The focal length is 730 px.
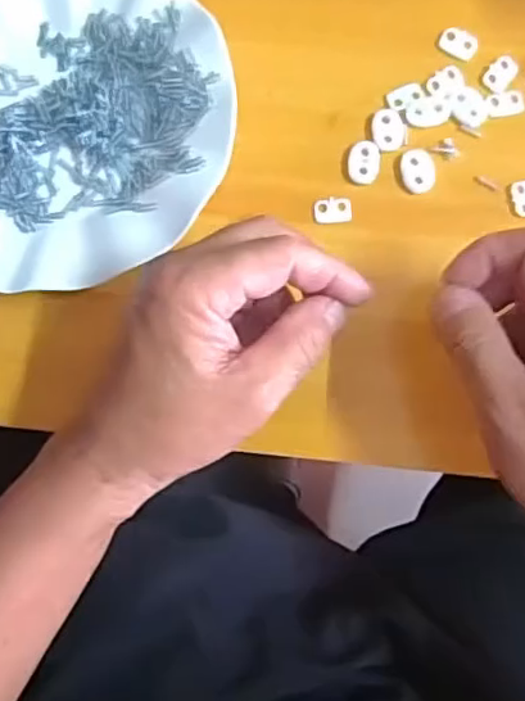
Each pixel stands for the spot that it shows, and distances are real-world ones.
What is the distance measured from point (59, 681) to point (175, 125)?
309 millimetres

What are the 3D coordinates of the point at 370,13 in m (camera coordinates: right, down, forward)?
(0.058, -0.184, 0.397)

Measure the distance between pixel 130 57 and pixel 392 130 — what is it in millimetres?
145

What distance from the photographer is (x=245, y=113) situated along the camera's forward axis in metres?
0.390

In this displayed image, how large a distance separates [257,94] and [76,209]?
0.116 metres

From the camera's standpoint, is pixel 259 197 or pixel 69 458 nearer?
pixel 69 458

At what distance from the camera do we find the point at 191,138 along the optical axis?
370 mm

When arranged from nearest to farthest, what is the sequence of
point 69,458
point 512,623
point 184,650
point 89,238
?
point 69,458
point 89,238
point 184,650
point 512,623

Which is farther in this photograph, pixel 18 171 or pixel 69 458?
pixel 18 171

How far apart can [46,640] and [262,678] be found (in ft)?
0.458

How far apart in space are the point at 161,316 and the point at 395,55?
219mm

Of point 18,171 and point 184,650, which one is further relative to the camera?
point 184,650

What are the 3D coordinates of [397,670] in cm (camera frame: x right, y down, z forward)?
(7.5, 18.0, 42.9)

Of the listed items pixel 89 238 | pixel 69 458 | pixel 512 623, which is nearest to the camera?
pixel 69 458

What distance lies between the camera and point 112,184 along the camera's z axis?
0.382 meters

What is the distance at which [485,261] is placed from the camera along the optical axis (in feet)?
1.038

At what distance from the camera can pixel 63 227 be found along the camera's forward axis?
1.234ft

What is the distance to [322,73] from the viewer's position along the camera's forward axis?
39.6cm

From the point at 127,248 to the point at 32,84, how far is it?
0.376ft

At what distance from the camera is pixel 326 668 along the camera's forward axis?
16.71 inches

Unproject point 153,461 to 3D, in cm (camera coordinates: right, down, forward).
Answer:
(-4.3, 4.4, 28.8)

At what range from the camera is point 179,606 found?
1.408ft

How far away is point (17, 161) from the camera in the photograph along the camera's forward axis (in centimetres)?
37.3
